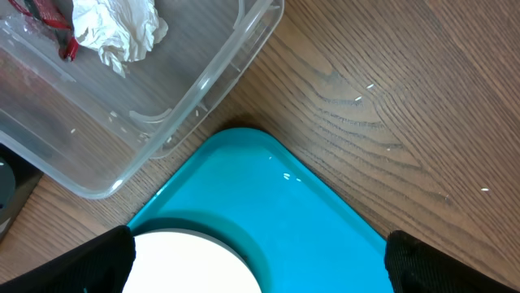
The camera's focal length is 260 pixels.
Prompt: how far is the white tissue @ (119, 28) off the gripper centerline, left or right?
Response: left by 0.101 m

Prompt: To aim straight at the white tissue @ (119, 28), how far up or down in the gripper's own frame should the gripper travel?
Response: up by 0.066 m

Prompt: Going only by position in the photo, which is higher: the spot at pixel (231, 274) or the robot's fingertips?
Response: the robot's fingertips

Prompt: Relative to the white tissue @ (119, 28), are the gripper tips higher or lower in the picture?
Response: lower

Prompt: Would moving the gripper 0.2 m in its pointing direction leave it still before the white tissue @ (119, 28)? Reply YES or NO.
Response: NO

